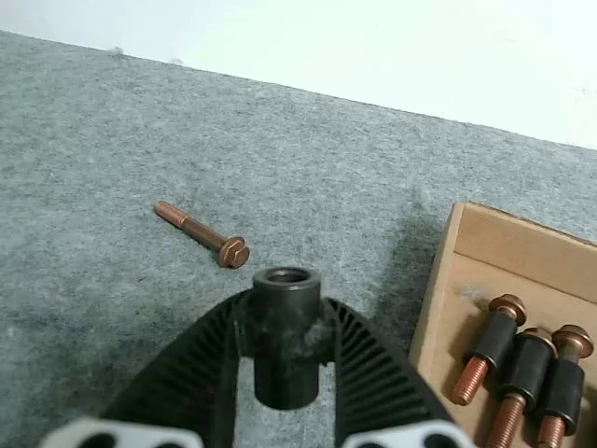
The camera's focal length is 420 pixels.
> What depth does the camera see the sleeve located at (287, 350) at? Reply in plain English.
4.2 inches.
> Which is farther from the spot the photo was taken from, the surface at (296, 413) or the surface at (229, 203)? Reply in plain English.
The surface at (229, 203) is the more distant one.
> Find the depth of the surface at (269, 214). Reply in plain English.
Around 11.3 inches.
> What is the depth value of the surface at (45, 111)? Reply in plain English.
About 13.3 inches.
> Is the gap between the camera and the surface at (511, 317) smaller than 7 inches?
Nope
> How far off is the surface at (58, 424) from whoever took this picture? Reply in plain English.
Estimated at 6.8 inches.
> Q: distance between the surface at (296, 413) and the sleeve located at (287, 350)? Reply in plain English.
My estimate is 3.9 inches.
> Can you tell how far the surface at (84, 295) is from the camera? Reply in plain English.
The camera is 8.6 inches from the surface at (84, 295).
